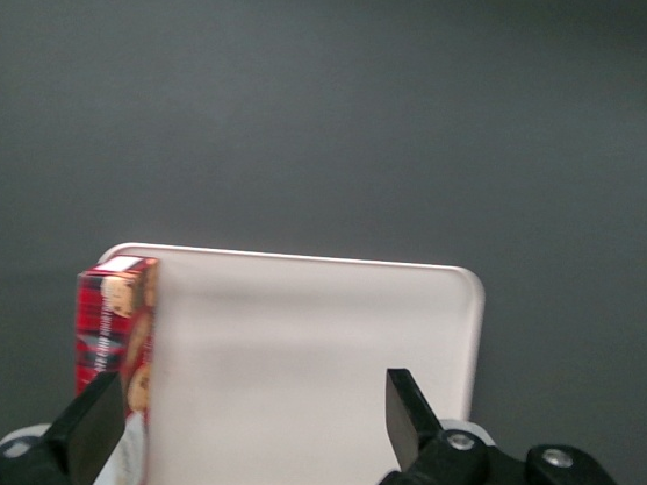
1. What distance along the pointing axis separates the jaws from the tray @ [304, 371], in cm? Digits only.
24.9
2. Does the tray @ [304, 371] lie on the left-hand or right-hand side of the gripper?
right
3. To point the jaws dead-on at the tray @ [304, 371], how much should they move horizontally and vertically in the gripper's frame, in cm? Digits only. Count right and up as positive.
3.3, -12.9
